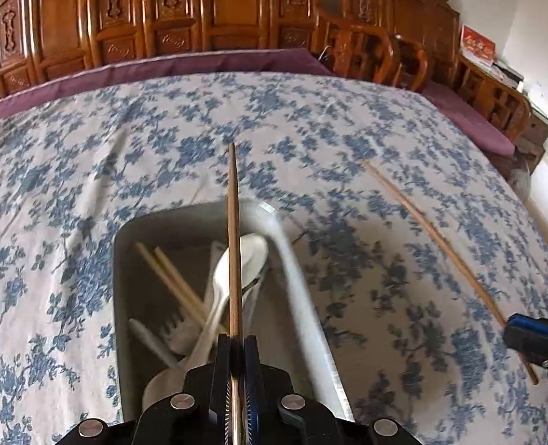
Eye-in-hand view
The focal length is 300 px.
Is point column 147, row 315 at less than 80 mm from the camera?
No
Who's farther from the camera here, the white spoon at pixel column 255, row 251 or point column 381, row 62? Answer in a sentence.
The farther one is point column 381, row 62.
From where this photo was taken, how far away is point column 225, row 30? Tell me briefly.
Looks like 1000 mm.
the brown chopstick at pixel column 233, row 232 further from lens than the open metal tray at pixel column 127, row 280
No
Which one is closer up, point column 33, row 311 or point column 324, row 124? Answer in a sentence.
That would be point column 33, row 311.
